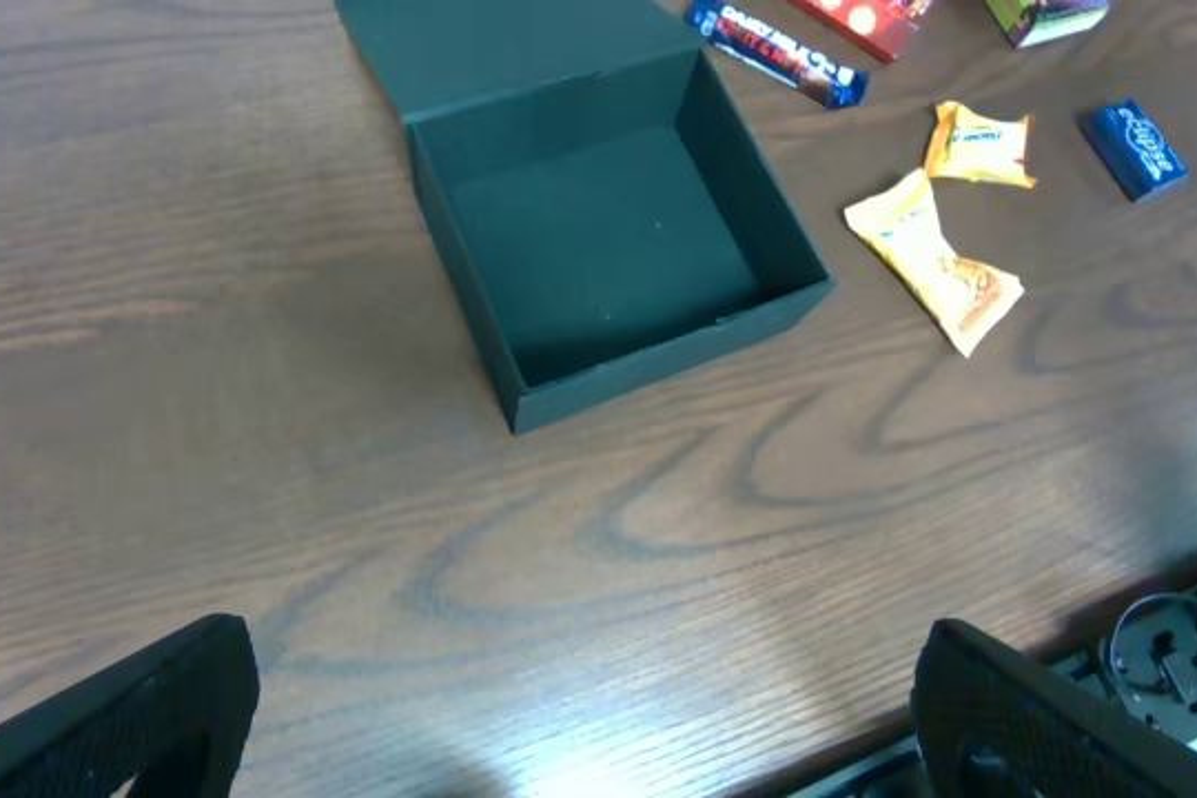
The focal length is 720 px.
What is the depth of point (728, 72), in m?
0.553
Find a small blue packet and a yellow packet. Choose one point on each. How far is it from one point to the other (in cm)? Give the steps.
Small blue packet: at (1142, 162), depth ~ 54.5 cm
Yellow packet: at (976, 145), depth ~ 53.0 cm
Offset in the image plane ~ 13.7 cm
Depth offset = 54.5 - 53.0 = 1.5 cm
Distance = sqrt(offset in the image plane**2 + depth offset**2) = sqrt(13.7**2 + 1.5**2) = 13.8 cm
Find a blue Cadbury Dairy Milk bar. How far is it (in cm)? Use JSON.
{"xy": [739, 34], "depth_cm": 53.6}
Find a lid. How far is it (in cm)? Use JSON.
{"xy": [453, 52], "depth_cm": 45.3}
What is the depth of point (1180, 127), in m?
0.592
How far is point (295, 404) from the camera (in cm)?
44.0
